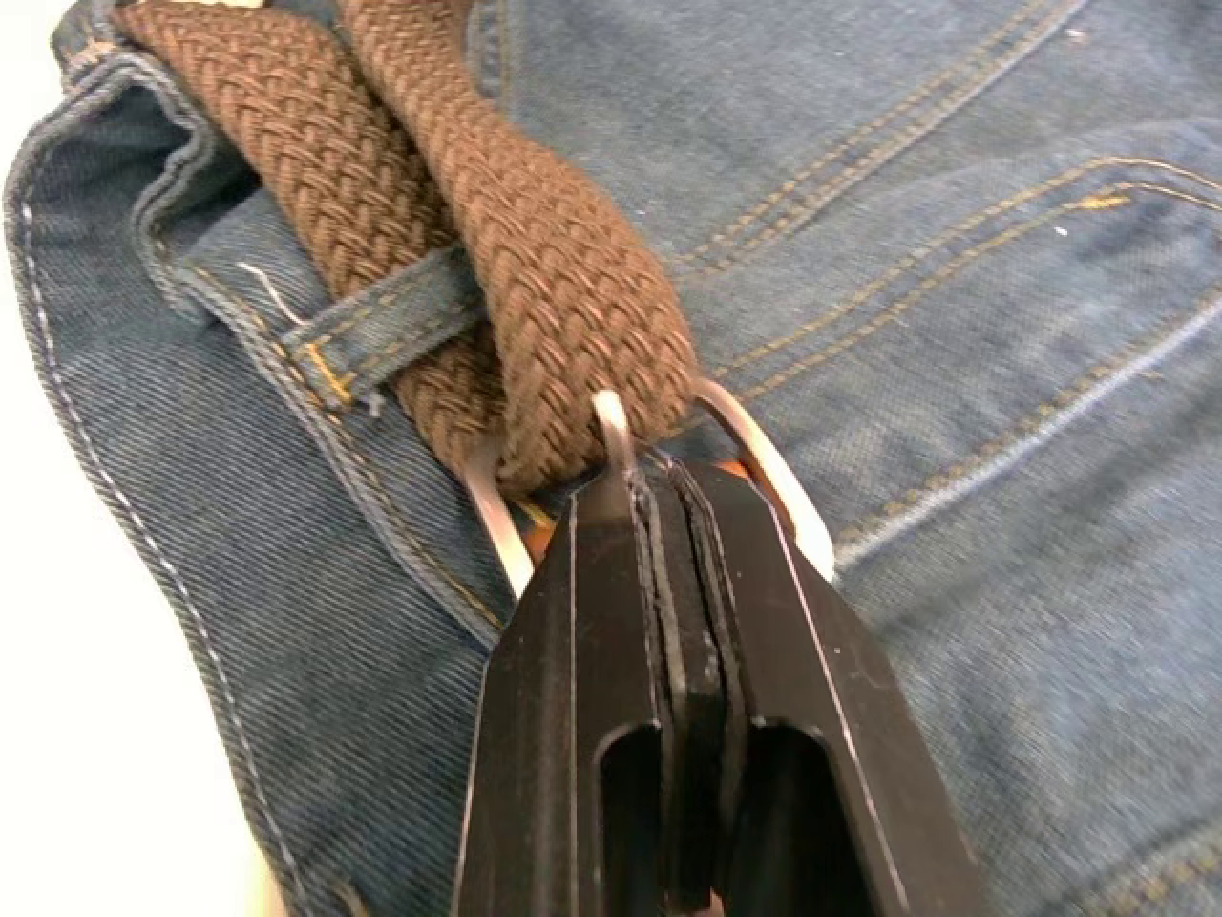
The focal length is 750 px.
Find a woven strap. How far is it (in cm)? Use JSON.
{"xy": [583, 306], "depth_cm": 9.8}
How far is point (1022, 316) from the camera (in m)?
0.133
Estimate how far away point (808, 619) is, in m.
0.063
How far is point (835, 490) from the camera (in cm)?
11.7
